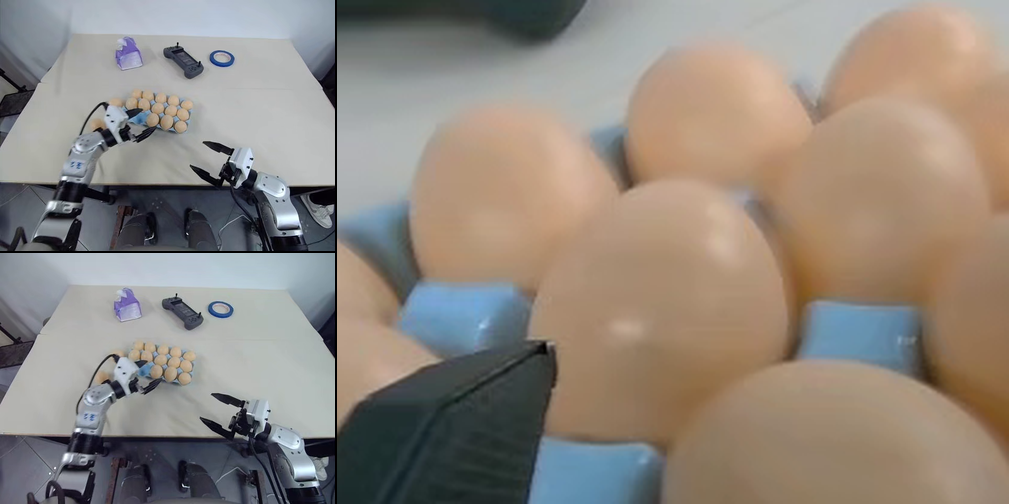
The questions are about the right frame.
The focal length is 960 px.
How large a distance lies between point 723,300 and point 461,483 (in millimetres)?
75

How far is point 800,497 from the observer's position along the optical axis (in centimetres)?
10.6

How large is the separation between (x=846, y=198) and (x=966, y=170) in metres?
0.02

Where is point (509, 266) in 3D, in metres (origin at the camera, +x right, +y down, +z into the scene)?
(-0.029, 0.003, 0.181)

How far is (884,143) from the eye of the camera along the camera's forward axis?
175 mm

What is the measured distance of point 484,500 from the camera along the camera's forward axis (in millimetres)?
82

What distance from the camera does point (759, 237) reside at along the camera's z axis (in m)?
0.16

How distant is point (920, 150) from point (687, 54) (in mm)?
72

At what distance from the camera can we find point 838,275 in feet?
0.55

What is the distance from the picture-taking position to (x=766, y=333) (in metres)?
0.15

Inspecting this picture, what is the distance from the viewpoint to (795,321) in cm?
17.1

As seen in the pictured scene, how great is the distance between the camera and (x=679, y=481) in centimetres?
11.9

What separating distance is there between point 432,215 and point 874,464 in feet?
0.37

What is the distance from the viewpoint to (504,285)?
7.04 inches

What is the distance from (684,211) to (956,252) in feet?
0.15

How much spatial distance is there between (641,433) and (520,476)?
0.174ft

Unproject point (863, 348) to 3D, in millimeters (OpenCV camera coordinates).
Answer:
(30, 15, 149)

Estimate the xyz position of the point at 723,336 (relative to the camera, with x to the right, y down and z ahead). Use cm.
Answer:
(0.8, 1.3, 14.5)
